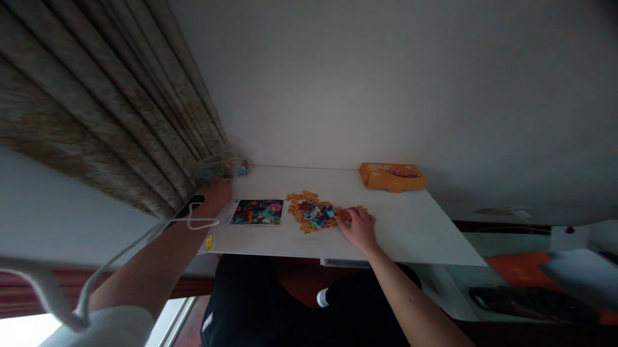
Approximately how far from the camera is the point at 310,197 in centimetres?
55.7

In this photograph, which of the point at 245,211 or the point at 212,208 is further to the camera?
the point at 245,211

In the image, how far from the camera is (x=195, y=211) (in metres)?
0.393

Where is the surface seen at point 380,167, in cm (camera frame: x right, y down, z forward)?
(31.3, -3.5, 63.3)

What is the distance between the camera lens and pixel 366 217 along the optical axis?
0.449m

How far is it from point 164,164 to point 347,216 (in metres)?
0.550

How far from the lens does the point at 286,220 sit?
47.4cm

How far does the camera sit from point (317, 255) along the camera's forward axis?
1.274ft

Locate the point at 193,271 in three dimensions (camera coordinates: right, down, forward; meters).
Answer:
(-0.353, 0.404, 0.470)

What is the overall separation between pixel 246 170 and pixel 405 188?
66.0 centimetres

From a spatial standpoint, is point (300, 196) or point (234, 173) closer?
point (300, 196)

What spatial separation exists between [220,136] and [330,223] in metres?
0.563

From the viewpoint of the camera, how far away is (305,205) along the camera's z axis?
0.505m

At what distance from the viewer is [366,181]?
59.6cm

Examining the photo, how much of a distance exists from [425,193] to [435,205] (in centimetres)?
6.8

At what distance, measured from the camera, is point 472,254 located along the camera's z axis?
0.416 metres

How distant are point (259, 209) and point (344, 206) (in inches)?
11.43

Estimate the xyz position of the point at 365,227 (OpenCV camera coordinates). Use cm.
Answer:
(16.1, 19.3, 41.1)

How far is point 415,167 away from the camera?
0.646 metres

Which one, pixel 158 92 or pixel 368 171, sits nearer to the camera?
pixel 158 92

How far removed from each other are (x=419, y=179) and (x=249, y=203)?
66.8 cm
